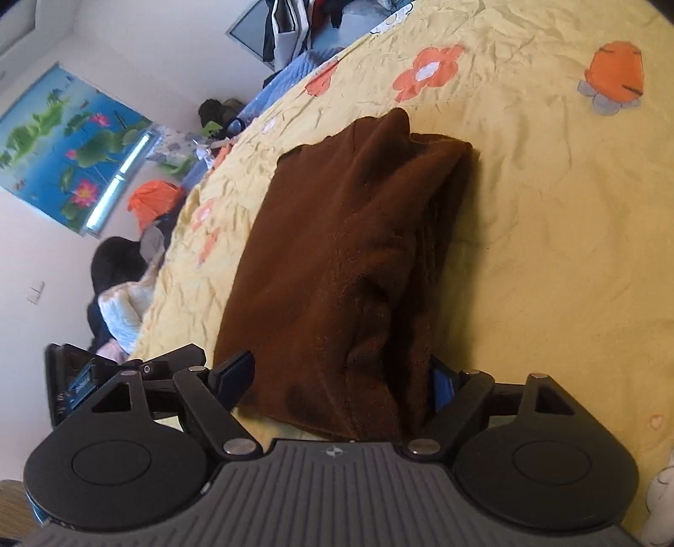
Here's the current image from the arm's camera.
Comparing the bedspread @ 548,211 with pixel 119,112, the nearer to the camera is the bedspread @ 548,211.
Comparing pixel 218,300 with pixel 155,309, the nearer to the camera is pixel 218,300.
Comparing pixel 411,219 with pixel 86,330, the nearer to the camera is pixel 411,219.
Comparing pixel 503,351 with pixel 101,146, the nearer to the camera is pixel 503,351.
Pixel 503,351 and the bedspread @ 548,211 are 7.5 centimeters apart.
